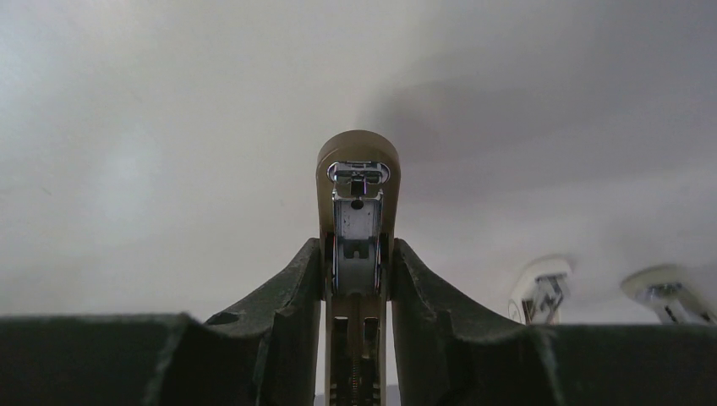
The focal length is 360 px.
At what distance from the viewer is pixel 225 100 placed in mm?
123

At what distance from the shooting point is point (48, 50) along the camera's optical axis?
0.347 feet

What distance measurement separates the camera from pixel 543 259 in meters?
0.223

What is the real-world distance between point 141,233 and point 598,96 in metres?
0.205

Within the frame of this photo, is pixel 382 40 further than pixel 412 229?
No

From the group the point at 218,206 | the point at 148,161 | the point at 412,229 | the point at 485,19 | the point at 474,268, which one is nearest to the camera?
the point at 485,19

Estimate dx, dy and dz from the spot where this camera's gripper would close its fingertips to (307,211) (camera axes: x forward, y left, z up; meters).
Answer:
(0.022, 0.024, 0.014)

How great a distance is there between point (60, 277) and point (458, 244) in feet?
0.725

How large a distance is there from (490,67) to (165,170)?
128mm

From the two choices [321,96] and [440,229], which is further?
[440,229]

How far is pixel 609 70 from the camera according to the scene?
0.126 m

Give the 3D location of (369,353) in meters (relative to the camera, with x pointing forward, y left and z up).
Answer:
(0.127, -0.003, -0.052)

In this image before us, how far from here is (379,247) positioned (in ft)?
0.411

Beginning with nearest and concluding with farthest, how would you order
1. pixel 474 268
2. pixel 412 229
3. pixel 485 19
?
pixel 485 19
pixel 412 229
pixel 474 268

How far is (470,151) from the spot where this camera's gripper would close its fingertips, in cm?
6.1

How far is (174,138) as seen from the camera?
13.3 cm

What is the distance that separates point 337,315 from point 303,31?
9.4 cm

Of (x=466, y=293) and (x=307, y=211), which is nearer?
(x=307, y=211)

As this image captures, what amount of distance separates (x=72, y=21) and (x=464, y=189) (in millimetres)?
151

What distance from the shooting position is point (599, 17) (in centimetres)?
11.1

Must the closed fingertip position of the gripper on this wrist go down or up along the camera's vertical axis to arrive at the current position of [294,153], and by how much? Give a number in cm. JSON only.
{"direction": "up", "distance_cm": 3.7}

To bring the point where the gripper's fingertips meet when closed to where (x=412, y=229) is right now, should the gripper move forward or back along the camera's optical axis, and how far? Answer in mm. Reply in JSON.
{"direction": "forward", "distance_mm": 40}

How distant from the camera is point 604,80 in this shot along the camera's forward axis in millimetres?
129

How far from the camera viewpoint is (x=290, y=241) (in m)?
0.189

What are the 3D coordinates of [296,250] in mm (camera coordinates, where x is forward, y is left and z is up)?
(196, 35, -26)

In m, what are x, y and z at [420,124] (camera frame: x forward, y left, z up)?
(0.138, -0.022, 0.030)

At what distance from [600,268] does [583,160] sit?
11.9 cm
